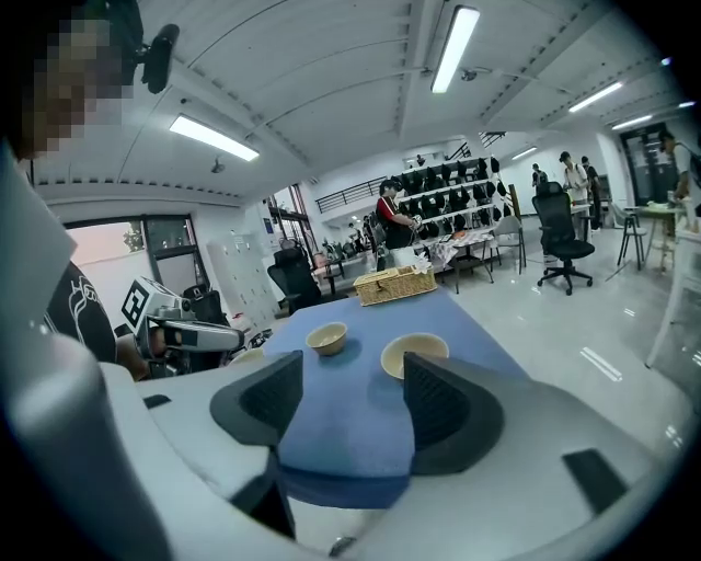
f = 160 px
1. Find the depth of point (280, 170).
About 303.0 cm.
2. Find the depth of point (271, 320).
About 319.7 cm.
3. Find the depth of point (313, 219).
About 631.4 cm.
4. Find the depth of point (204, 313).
About 162.4 cm.
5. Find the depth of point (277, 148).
About 204.8 cm.
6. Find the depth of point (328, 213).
About 619.5 cm.
